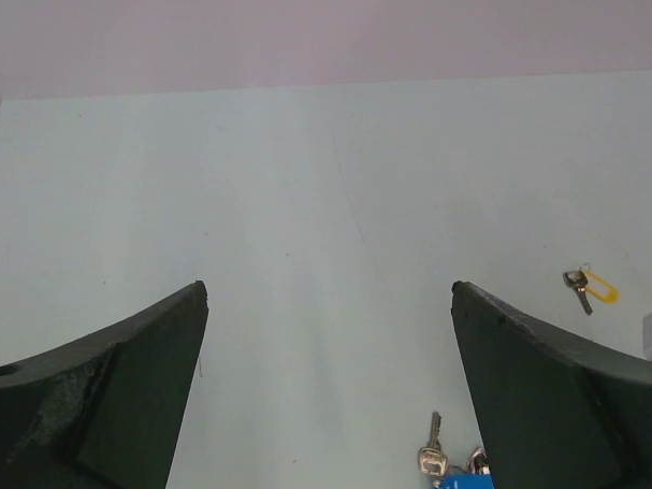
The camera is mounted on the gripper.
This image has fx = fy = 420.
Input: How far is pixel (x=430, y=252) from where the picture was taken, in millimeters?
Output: 487 millimeters from the camera.
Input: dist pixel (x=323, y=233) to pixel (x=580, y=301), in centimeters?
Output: Somewhere around 30.3 centimeters.
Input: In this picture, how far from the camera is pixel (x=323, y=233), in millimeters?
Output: Maybe 487 millimeters.
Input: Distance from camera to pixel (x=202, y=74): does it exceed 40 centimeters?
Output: Yes
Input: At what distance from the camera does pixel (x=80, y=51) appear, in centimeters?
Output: It's roughly 51.0 centimeters from the lens.
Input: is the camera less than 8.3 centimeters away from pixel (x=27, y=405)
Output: Yes
